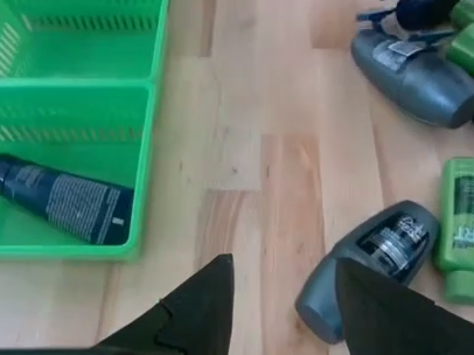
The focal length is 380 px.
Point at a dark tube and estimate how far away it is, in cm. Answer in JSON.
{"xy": [58, 199], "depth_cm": 23.4}
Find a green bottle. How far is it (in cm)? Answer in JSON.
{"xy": [469, 227], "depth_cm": 23.5}
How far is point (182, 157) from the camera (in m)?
0.28
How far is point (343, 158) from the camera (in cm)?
28.3
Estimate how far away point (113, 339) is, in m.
0.06
